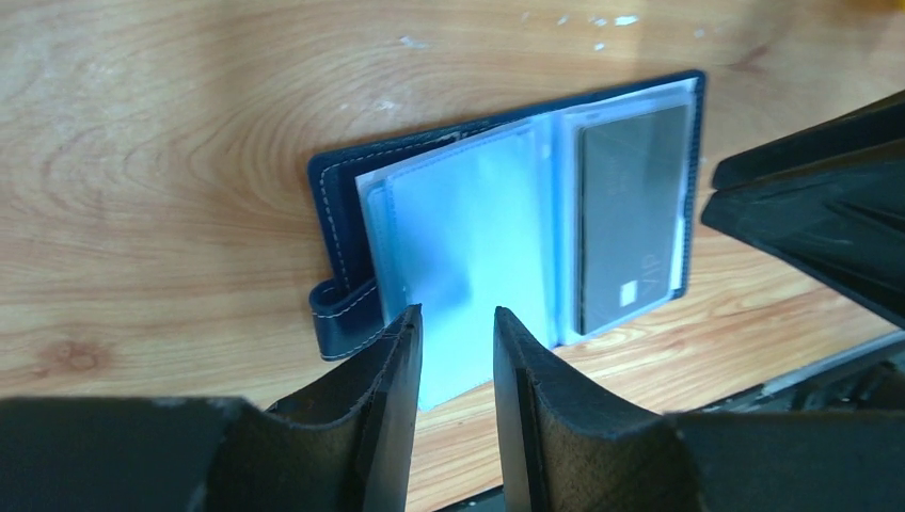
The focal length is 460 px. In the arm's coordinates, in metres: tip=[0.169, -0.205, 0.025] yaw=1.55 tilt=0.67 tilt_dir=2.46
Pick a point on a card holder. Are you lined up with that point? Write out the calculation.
Card holder: at (476, 221)
Going straight down, the gripper lands at: (445, 303)
Error right in the image ≈ 0.010 m
Error up in the image ≈ 0.027 m
Image right, in the arm's axes = (cos(yaw), sin(yaw)) = (cos(1.55), sin(1.55)) = (0.021, 1.000)
Image up, in the arm's axes = (-sin(yaw), cos(yaw)) = (-1.000, 0.021)
Move = error right × image right + error up × image up = 0.010 × (0.021, 1.000) + 0.027 × (-1.000, 0.021) = (-0.027, 0.011) m
Target = tip + move = (0.169, -0.205) + (-0.027, 0.011) = (0.142, -0.194) m
Distance to move = √((-0.027)² + 0.011²) = 0.029 m
Lined up (within 0.02 m)? 0.029 ≥ 0.02, so no
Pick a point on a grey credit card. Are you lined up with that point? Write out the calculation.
Grey credit card: at (633, 148)
Going straight down, the gripper lands at: (445, 303)
Error right in the image ≈ 0.076 m
Error up in the image ≈ 0.049 m
Image right, in the arm's axes = (cos(yaw), sin(yaw)) = (cos(1.55), sin(1.55)) = (0.021, 1.000)
Image up, in the arm's axes = (-sin(yaw), cos(yaw)) = (-1.000, 0.021)
Move = error right × image right + error up × image up = 0.076 × (0.021, 1.000) + 0.049 × (-1.000, 0.021) = (-0.047, 0.077) m
Target = tip + move = (0.169, -0.205) + (-0.047, 0.077) = (0.122, -0.128) m
Distance to move = √((-0.047)² + 0.077²) = 0.090 m
Lined up (within 0.02 m)? 0.090 ≥ 0.02, so no
